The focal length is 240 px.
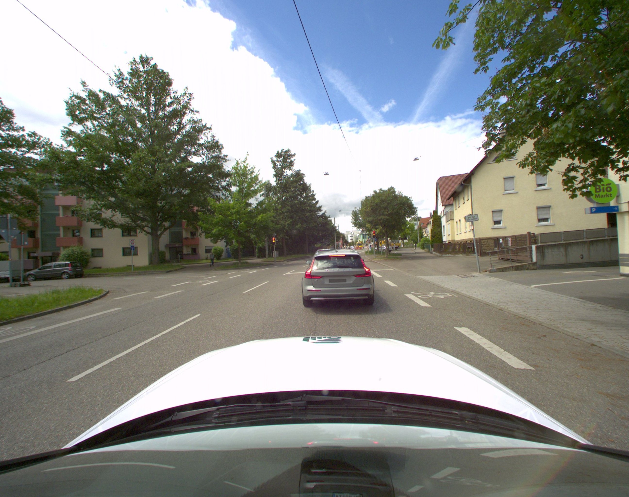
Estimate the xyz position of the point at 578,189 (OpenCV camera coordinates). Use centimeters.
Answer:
(611, -135, 554)

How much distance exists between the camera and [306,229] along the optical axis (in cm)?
4966

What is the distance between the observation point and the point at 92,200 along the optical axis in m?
28.2

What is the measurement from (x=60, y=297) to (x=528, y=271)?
19.7 metres

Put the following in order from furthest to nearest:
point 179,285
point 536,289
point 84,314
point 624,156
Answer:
point 179,285, point 536,289, point 84,314, point 624,156

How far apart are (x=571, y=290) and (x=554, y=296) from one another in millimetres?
1077

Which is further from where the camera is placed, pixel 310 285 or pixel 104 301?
pixel 104 301

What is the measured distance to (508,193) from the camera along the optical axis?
2140cm

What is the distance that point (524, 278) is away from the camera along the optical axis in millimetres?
9481

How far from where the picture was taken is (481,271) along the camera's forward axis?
11892 millimetres

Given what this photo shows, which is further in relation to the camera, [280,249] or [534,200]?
[280,249]

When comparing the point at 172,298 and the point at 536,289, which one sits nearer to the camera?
the point at 536,289

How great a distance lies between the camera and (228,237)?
91.7 ft

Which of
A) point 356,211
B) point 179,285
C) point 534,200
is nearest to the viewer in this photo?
point 179,285

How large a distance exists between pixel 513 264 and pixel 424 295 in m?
9.87

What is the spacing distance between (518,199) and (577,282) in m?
16.6

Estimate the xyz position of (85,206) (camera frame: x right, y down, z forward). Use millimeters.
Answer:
(-31945, -5452, 32201)

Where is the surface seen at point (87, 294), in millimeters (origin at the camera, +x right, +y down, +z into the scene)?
(-9196, 1875, 9346)

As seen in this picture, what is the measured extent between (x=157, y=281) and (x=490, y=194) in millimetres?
27858

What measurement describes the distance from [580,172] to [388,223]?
1858 centimetres

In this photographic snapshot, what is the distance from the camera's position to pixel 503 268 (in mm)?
11767

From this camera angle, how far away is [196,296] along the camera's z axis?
8.93 m

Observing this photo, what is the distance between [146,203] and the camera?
2359 cm
